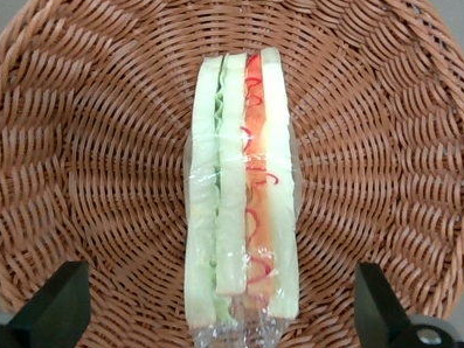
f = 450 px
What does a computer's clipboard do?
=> It temporarily holds copied or cut data so that it can be pasted elsewhere.
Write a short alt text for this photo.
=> A sandwich in clear wrapping lies in a woven brown basket, seen from above.
The sandwich seen at (239, 196) vs the basket seen at (59, 132), closer to tool tip?
=> sandwich
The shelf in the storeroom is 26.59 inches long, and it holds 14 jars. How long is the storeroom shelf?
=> The storeroom shelf is 26.59 inches long.
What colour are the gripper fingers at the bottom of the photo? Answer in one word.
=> Black
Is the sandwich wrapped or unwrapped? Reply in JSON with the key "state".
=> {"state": "wrapped"}
